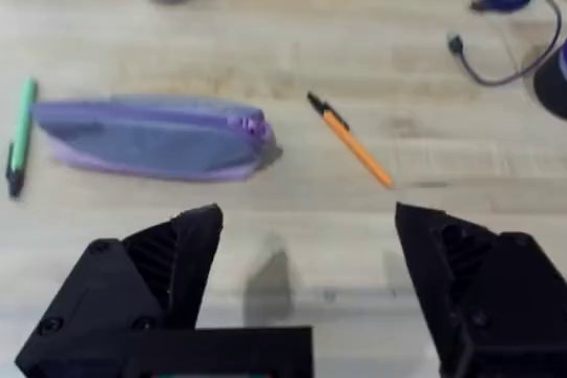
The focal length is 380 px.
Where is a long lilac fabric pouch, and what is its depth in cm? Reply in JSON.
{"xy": [158, 135], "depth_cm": 34.7}
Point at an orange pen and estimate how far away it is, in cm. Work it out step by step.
Pixel: (335, 121)
Opposite edges: (311, 92), (391, 188)
Apparent span = sqrt((391 - 311)^2 + (188 - 92)^2) = 125 px
Actual span ≈ 14.6 cm
Depth = focal length * actual span / apparent span = 380 * 14.6 / 125 = 44.4 cm
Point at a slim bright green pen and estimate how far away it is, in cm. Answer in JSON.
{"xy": [15, 173], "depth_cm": 39.5}
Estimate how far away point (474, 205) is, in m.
0.426
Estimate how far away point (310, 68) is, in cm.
47.0
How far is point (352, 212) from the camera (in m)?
0.415
